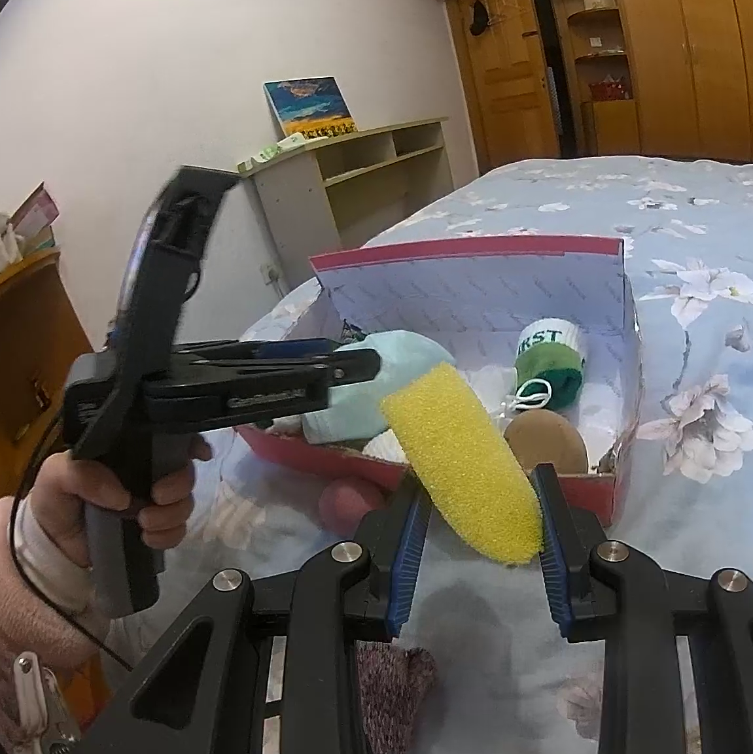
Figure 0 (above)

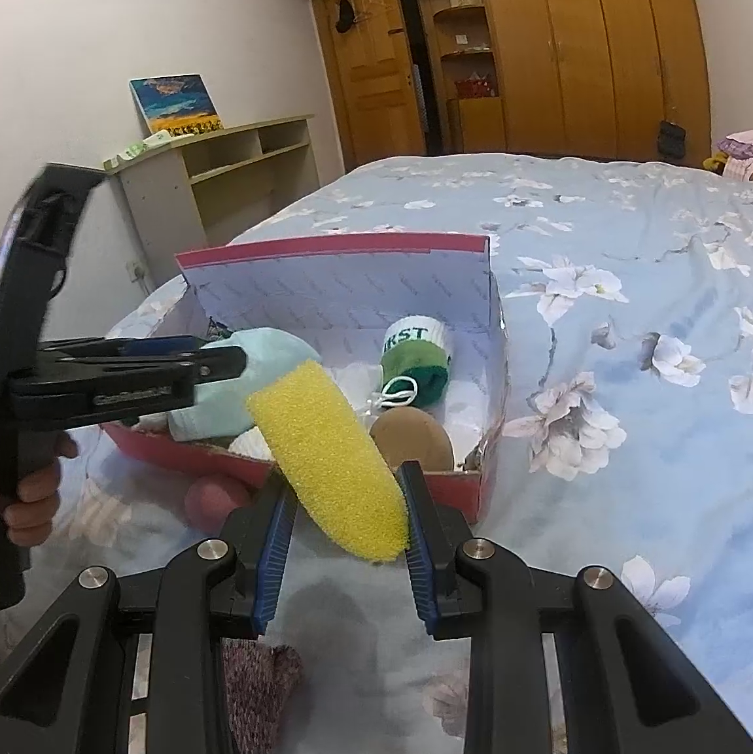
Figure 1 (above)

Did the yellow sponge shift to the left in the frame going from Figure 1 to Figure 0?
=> No.
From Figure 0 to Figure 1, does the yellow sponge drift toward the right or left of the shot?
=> Left.
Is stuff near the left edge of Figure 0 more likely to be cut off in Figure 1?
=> Yes.
